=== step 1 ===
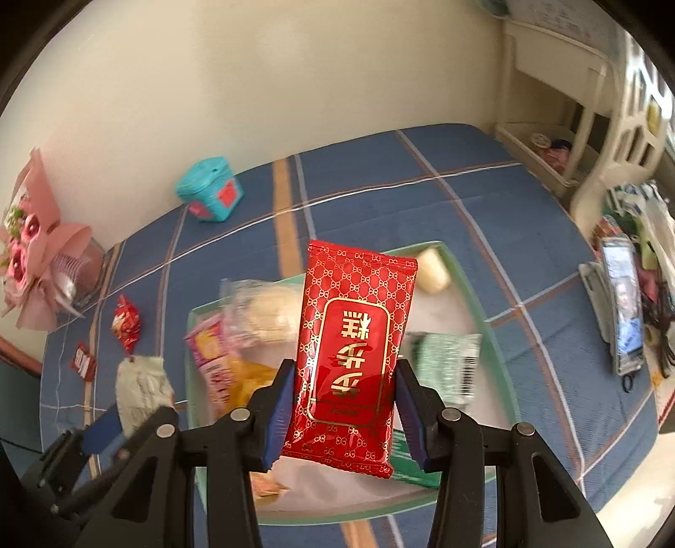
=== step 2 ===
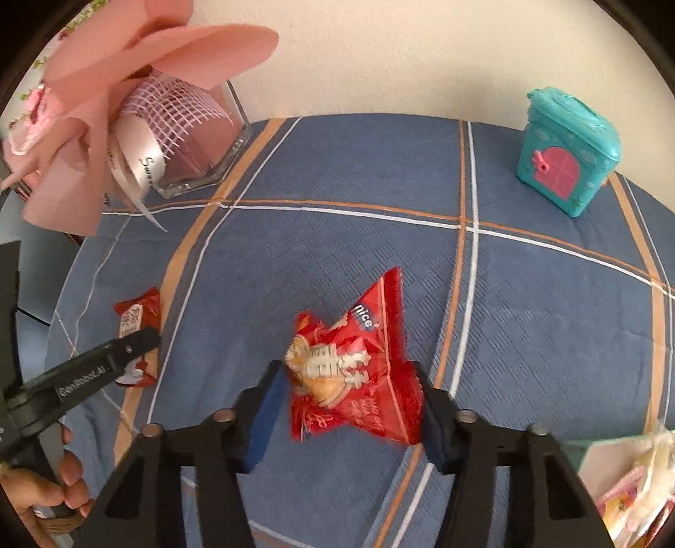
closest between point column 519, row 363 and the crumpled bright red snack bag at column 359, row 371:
the crumpled bright red snack bag at column 359, row 371
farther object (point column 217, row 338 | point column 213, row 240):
point column 213, row 240
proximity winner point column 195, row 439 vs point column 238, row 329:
point column 195, row 439
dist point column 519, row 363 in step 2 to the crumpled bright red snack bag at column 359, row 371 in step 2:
0.10 metres
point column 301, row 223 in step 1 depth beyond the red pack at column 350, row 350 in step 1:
0.21 metres
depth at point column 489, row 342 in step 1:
0.20 metres
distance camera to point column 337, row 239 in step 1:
0.31 metres
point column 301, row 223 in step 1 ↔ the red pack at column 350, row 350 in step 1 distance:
0.25 metres
